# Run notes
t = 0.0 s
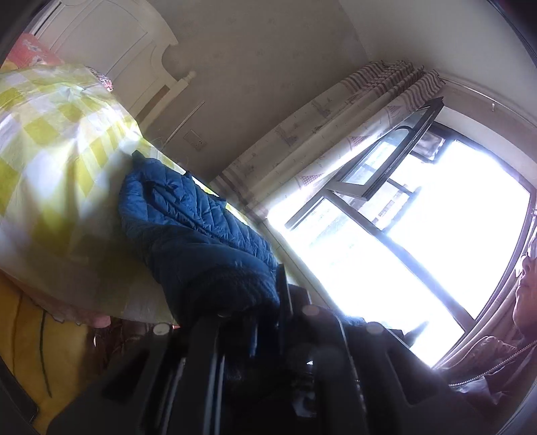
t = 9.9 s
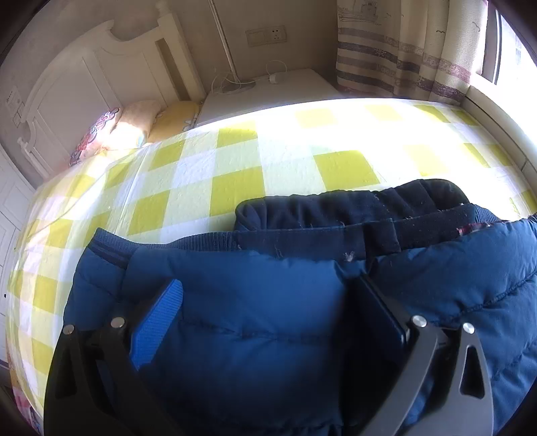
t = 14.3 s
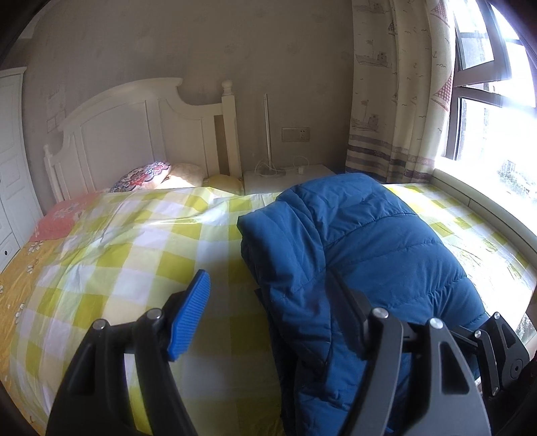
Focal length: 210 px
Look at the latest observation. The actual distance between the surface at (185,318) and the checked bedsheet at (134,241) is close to 1 ft.
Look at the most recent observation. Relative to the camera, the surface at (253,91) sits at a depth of 3 ft.
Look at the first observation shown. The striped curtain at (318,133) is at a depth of 4 ft.
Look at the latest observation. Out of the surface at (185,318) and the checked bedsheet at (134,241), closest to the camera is the surface at (185,318).
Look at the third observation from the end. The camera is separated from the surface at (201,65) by 4 ft.
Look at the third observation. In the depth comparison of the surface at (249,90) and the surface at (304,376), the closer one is the surface at (304,376).
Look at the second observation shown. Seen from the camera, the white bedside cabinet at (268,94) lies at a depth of 2 ft.
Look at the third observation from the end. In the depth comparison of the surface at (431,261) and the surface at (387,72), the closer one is the surface at (431,261).
